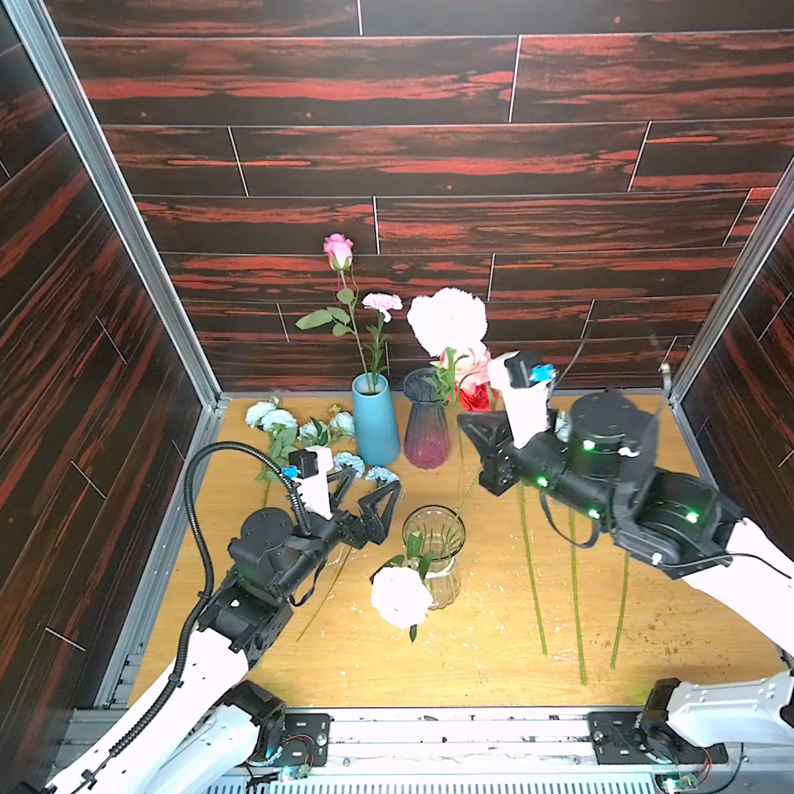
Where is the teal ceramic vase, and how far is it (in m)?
(376, 435), 1.004 m
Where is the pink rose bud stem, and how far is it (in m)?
(339, 247), 0.861 m
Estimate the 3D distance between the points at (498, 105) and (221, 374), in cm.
84.6
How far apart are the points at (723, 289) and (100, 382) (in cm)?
121.9
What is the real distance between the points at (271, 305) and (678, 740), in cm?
103.4
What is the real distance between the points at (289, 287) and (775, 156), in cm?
90.9
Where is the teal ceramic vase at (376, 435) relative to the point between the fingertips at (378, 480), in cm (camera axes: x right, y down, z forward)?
-2.9, -6.9, 29.4
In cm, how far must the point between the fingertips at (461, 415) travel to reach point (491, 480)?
10.4
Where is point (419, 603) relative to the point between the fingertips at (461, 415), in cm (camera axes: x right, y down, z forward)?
-5.0, 19.2, -9.4
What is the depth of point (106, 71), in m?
0.74
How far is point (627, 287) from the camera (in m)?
1.01
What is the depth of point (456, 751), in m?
0.74
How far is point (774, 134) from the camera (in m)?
0.80
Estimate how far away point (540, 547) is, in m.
0.97
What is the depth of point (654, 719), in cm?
64.7
